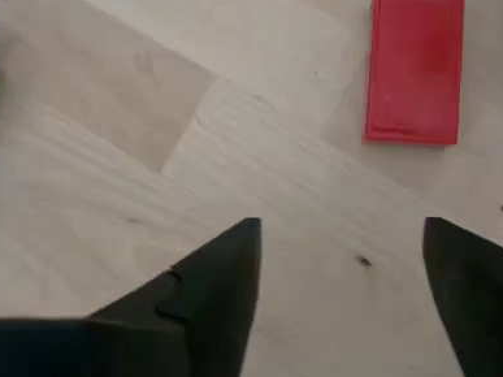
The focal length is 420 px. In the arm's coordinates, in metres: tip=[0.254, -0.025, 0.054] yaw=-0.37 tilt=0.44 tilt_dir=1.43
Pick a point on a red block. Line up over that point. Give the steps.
Red block: pixel (419, 11)
Spot straight below the gripper: (344, 217)
Gap right in the image: about 0.030 m
Gap up in the image: about 0.081 m
Image right, in the arm's axes = (cos(yaw), sin(yaw)) = (cos(-0.37), sin(-0.37)) = (0.932, -0.362)
Image up, in the arm's axes = (-sin(yaw), cos(yaw)) = (0.362, 0.932)
Move = gap right * image right + gap up * image up = 0.030 * (0.932, -0.362) + 0.081 * (0.362, 0.932) = (0.057, 0.065) m
Goal = tip + move = (0.254, -0.025) + (0.057, 0.065) = (0.311, 0.040) m
Length of the move = sqrt(0.057^2 + 0.065^2) = 0.086 m
Lined up already (within 0.02 m)? 0.086 >= 0.02, so no
